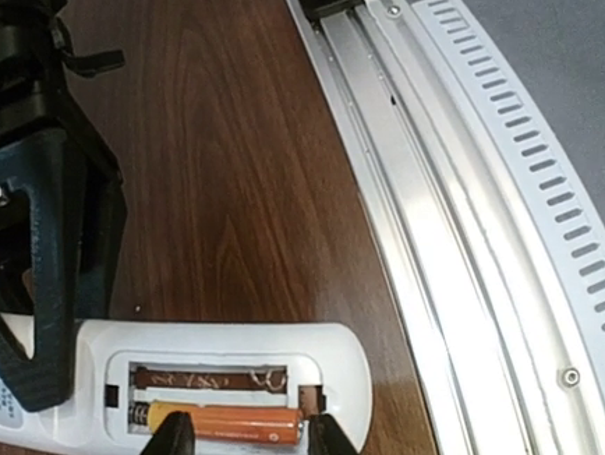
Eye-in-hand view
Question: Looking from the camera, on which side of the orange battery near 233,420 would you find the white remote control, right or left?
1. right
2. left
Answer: 1.

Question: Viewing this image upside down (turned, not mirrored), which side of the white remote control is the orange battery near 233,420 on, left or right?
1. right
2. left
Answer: 1.

